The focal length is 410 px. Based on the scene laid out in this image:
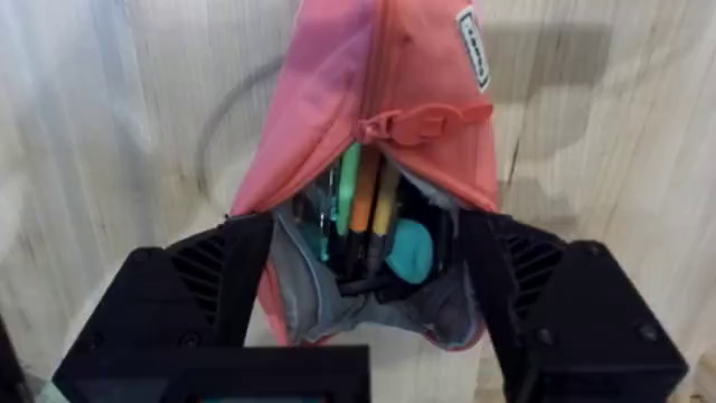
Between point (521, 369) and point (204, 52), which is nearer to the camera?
point (521, 369)

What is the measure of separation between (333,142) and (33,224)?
251mm

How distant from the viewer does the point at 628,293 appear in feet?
0.385

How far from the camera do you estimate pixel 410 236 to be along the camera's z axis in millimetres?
232

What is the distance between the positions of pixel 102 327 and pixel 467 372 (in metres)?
0.267

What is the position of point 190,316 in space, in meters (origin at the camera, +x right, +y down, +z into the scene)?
(-0.048, 0.034, 0.114)

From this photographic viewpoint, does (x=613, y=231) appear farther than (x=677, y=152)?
Yes

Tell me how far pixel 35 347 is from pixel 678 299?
490 mm

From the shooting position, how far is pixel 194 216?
280mm

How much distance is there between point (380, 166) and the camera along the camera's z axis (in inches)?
8.67

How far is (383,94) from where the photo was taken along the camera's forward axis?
172 mm

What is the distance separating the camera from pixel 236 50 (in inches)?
9.28

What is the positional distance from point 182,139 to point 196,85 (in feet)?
0.118

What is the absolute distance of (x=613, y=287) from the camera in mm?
120

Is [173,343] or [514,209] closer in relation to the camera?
[173,343]

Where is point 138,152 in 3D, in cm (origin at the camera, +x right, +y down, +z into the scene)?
(-14.6, -2.8, 26.5)

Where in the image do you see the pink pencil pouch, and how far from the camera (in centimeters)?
(380, 101), 17.4 centimeters

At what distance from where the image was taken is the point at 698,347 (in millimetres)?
284
